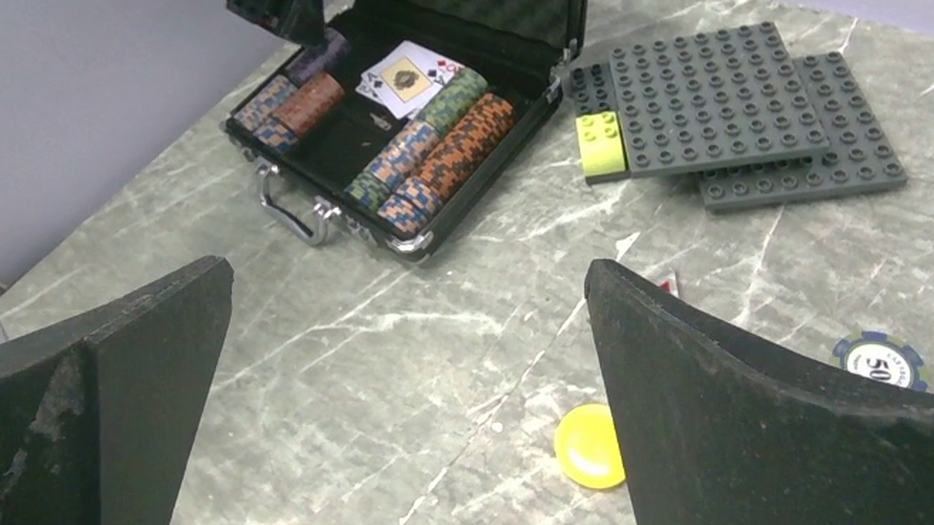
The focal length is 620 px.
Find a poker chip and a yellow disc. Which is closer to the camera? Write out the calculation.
Poker chip: at (273, 94), depth: about 63.7 cm
Yellow disc: at (587, 443), depth: about 38.2 cm
Compare the depths: 38.2 < 63.7
Closer to the camera: yellow disc
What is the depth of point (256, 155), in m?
0.60
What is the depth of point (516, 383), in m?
0.42
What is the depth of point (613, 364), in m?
0.13
